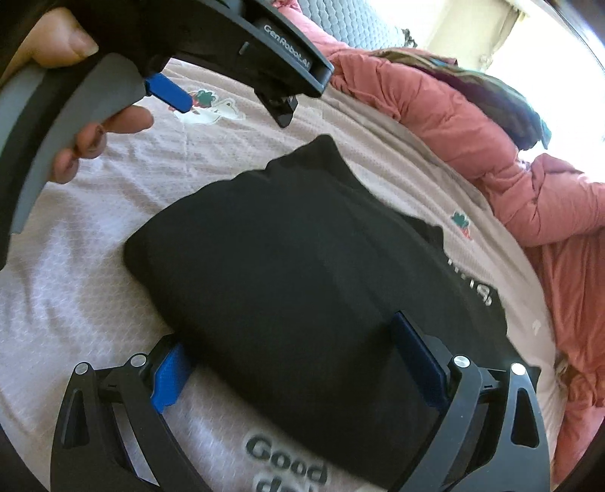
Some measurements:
Question: Would you say the small black garment at <303, 257> is behind pixel <372, 369>, depth-wise, from the camera's view? Return a boolean.
Answer: true

Question: I'd like to know the distance between pixel <458, 116> and pixel <389, 162>.
Answer: About 231 millimeters, straight-line.

Question: How far is pixel <261, 64> from where the picture was taken?
Answer: Approximately 77 millimeters.

Question: Need depth of pixel <196, 244> from the camera.
Answer: It's about 103 millimeters away.

Question: Kindly provide the distance between the small black garment at <303, 257> and pixel <261, 64>.
Answer: My estimate is 97 millimeters.

Question: What depth does the camera see pixel <458, 116> at?
Answer: Estimated at 335 millimeters.

